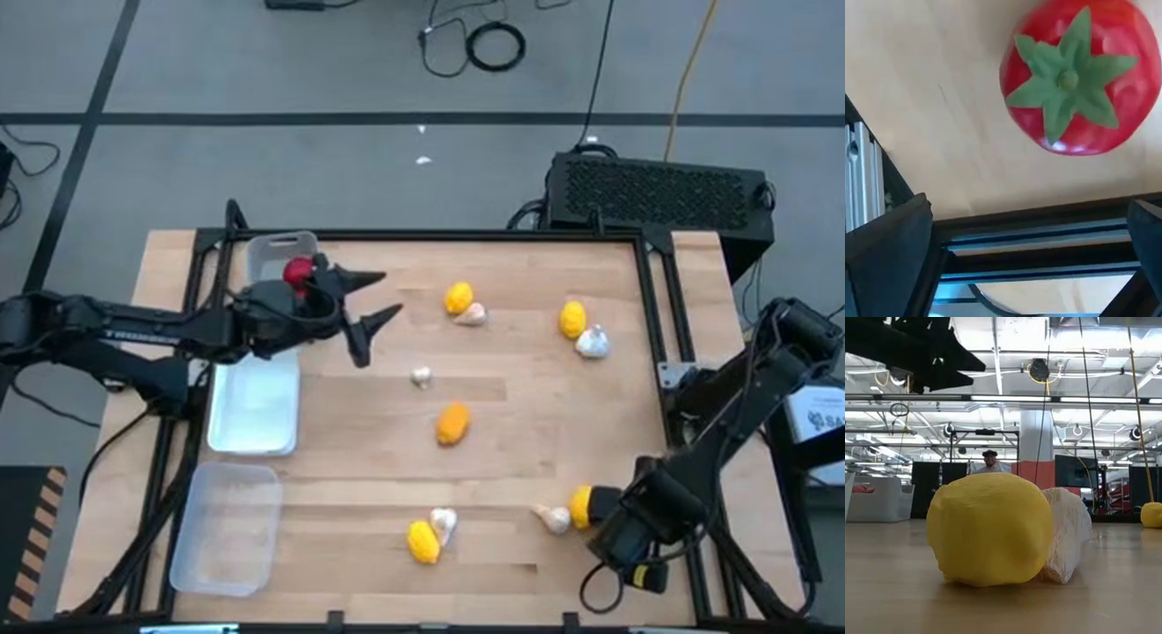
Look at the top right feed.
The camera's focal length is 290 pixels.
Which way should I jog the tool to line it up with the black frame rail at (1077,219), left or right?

right

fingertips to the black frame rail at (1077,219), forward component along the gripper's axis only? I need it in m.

0.09 metres

